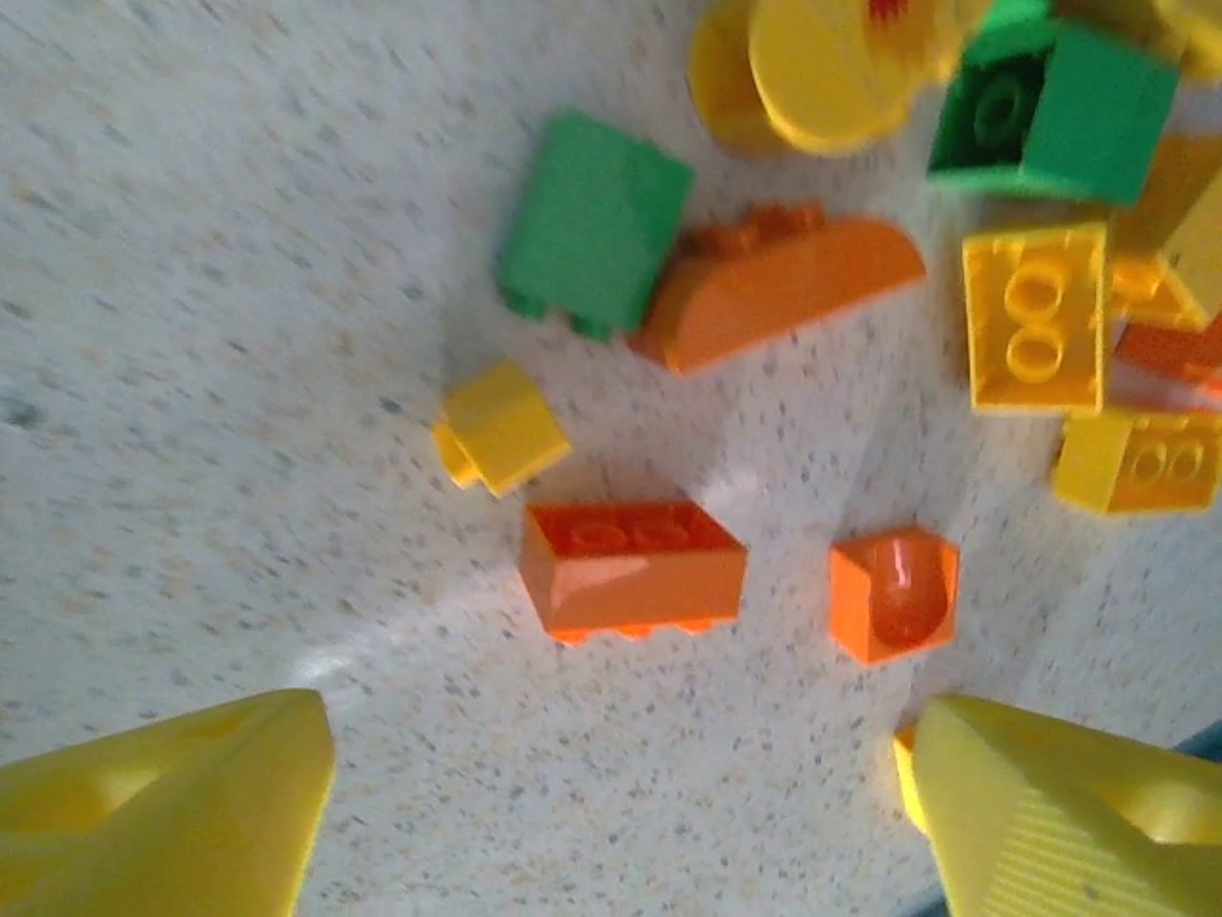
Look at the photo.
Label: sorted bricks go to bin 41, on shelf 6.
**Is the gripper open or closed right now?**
The gripper is open, with a wide gap between its two fingers.

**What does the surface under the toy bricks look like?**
It is a pale, slightly shiny surface covered in small dark and tan speckles.

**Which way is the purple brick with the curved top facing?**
There is no purple brick; the long brick with a curved shape is orange.

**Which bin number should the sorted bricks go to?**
The sorted bricks should go to bin 41.

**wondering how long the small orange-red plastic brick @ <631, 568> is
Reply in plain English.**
The longest side of the small orange-red plastic brick @ <631, 568> is approximately 5.4 cm.

